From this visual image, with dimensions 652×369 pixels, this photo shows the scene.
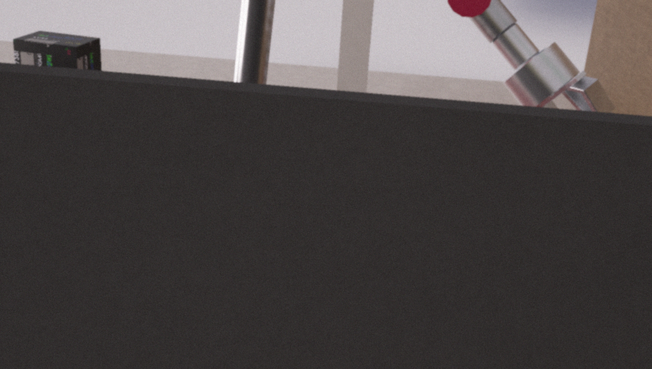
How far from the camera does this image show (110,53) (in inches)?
219.45

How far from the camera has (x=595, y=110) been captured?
3.158 feet

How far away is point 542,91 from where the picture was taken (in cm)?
99.5

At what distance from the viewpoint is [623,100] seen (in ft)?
15.499

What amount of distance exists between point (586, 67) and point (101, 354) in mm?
5408

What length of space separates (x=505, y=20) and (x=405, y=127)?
59.5cm

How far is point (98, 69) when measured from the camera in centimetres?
115.8

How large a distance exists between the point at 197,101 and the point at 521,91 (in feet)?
2.055

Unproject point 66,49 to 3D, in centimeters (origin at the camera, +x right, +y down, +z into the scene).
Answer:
(-35.8, -18.6, 109.4)

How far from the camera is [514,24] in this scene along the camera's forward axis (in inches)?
40.21

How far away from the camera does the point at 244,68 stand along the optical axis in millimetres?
1044

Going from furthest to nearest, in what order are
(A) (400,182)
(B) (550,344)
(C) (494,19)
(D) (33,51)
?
1. (D) (33,51)
2. (C) (494,19)
3. (B) (550,344)
4. (A) (400,182)

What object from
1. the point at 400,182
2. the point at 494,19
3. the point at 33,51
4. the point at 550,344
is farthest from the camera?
the point at 33,51

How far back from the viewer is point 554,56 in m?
0.996

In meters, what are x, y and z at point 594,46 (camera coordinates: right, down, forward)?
(1.817, -0.933, 5.354)

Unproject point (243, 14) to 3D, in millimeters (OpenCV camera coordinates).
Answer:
(-107, -220, 1021)

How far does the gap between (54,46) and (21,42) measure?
2.02 inches

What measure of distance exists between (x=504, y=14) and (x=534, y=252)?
1.926 ft

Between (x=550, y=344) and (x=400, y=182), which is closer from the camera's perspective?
(x=400, y=182)

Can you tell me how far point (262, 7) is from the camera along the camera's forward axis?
1012mm

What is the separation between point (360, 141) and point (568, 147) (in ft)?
0.409

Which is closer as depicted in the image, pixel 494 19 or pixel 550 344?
pixel 550 344
